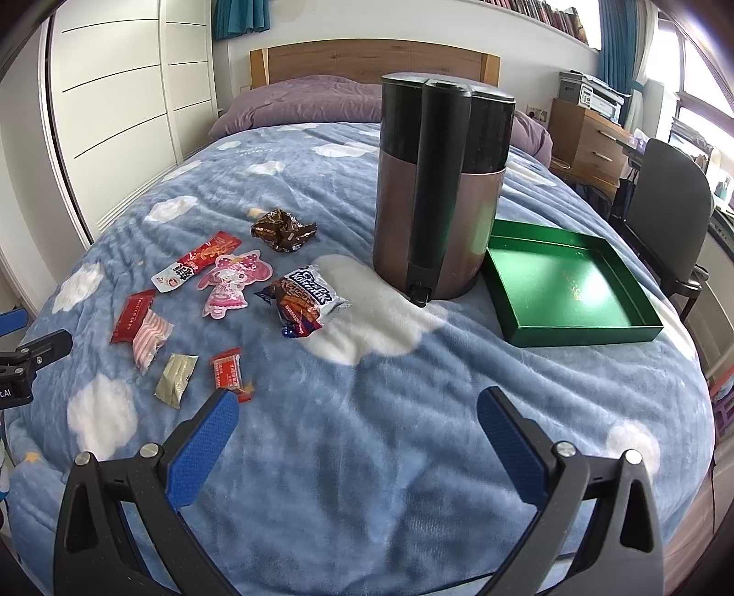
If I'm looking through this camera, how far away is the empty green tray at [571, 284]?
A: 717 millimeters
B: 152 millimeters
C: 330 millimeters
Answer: C: 330 millimeters
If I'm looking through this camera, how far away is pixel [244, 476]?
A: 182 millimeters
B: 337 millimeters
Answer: A: 182 millimeters
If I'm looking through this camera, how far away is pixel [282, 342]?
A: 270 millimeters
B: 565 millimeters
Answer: A: 270 millimeters
